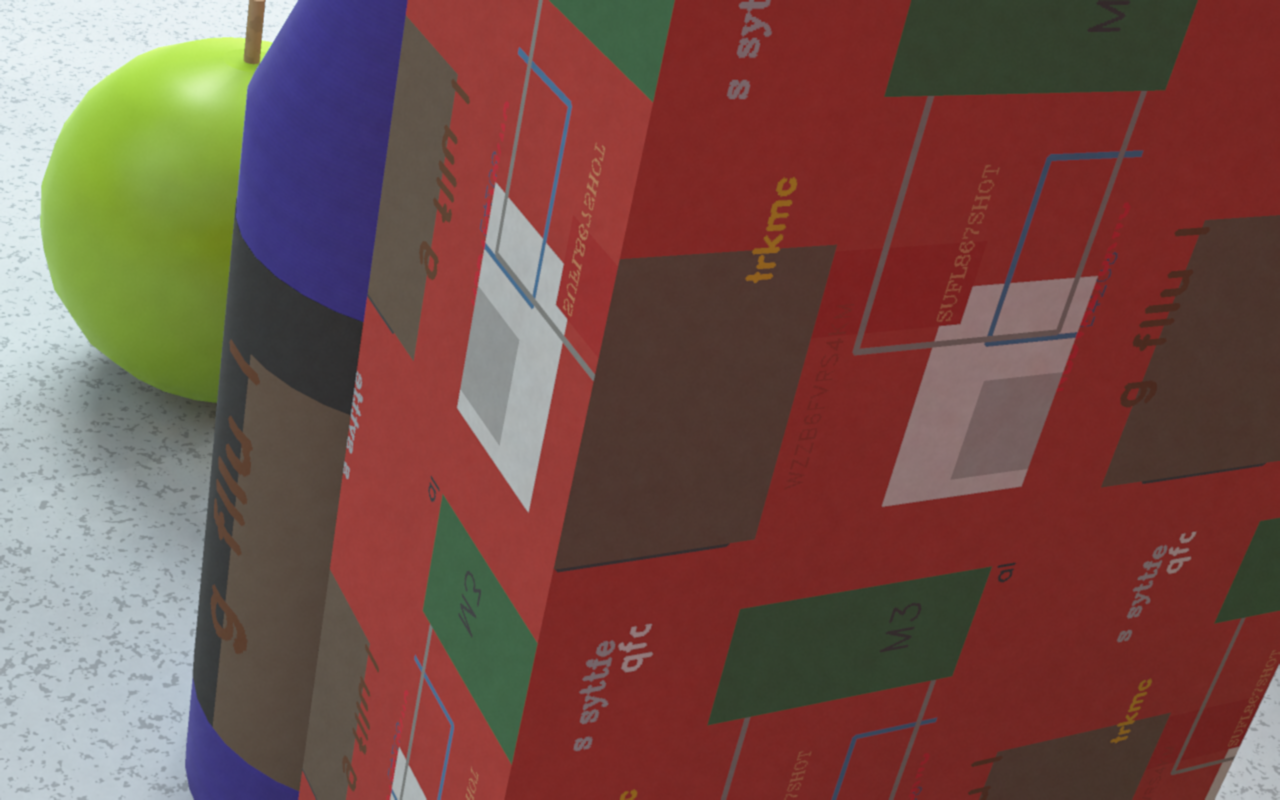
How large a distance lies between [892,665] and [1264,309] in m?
0.046

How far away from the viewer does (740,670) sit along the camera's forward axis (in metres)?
0.165

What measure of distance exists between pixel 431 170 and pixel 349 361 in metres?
0.036

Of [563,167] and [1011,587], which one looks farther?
[1011,587]

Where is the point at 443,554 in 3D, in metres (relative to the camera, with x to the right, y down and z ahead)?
(-0.017, 0.013, 0.167)

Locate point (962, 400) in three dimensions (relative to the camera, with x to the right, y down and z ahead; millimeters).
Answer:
(26, 0, 158)

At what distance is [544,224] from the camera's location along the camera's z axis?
144 mm

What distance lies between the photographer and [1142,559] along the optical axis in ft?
0.601

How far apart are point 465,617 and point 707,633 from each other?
0.021m

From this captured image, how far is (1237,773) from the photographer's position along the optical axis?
28.2 cm

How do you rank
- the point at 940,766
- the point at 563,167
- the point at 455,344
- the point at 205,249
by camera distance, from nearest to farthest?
the point at 563,167 → the point at 455,344 → the point at 940,766 → the point at 205,249

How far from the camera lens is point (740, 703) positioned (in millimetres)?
168

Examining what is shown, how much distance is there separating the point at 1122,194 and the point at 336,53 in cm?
7.6

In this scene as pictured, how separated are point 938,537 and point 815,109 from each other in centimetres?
4.8

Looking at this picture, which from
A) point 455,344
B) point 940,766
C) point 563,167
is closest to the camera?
point 563,167

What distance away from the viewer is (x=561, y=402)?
14.4 centimetres

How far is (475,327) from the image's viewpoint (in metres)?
0.157

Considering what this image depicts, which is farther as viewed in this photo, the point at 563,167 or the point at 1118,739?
the point at 1118,739

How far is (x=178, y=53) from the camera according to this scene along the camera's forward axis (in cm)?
29.3

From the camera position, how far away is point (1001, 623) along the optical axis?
17.9cm

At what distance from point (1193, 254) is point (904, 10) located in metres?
0.043

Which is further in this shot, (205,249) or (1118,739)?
(205,249)

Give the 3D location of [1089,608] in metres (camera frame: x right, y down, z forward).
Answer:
(0.043, 0.020, 0.184)
